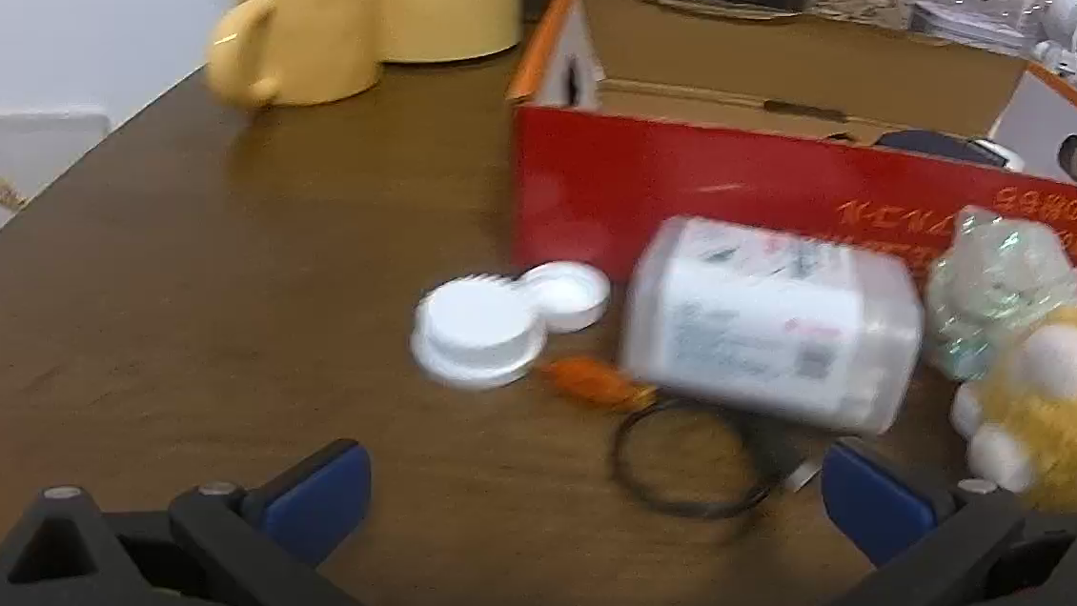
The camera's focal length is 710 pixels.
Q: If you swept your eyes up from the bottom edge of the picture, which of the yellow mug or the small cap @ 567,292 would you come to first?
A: The small cap.
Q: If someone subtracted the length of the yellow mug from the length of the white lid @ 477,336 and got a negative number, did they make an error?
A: No.
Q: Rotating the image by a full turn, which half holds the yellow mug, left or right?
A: Left.
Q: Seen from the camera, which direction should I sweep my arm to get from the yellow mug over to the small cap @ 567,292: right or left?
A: Right.
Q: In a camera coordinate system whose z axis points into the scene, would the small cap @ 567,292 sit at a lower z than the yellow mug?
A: Yes.
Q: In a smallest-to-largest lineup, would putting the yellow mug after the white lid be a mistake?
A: No.
